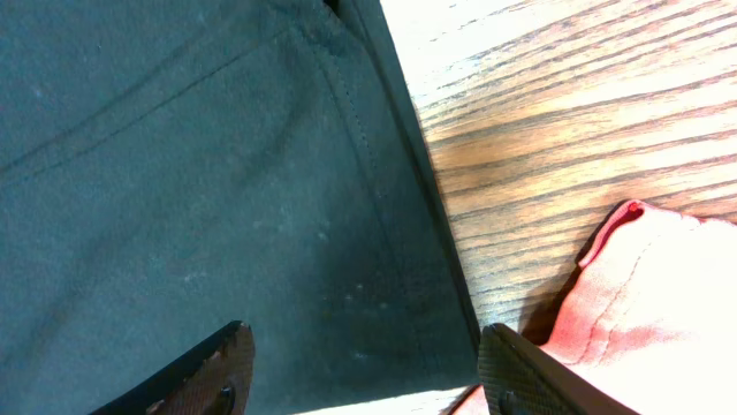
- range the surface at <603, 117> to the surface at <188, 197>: 6.2 inches
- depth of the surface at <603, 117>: 4.9 inches
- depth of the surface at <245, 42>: 5.3 inches
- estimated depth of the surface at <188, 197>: 6.0 inches
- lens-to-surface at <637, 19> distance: 4.6 inches
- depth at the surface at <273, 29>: 5.2 inches
